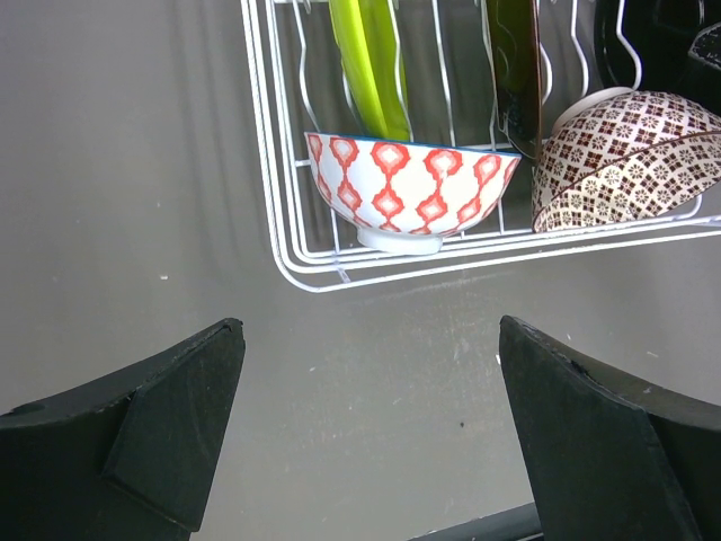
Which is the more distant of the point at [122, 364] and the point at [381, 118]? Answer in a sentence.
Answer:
Between the point at [122, 364] and the point at [381, 118], the object deeper in the scene is the point at [122, 364].
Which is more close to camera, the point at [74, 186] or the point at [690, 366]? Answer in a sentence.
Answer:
Comparing the point at [74, 186] with the point at [690, 366], the nearer to the camera is the point at [74, 186].
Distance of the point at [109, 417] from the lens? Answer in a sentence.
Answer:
The z-distance from the camera to the point at [109, 417] is 7.6cm.
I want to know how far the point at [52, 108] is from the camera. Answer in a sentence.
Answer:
As far as I can tell, the point at [52, 108] is 28.6cm from the camera.
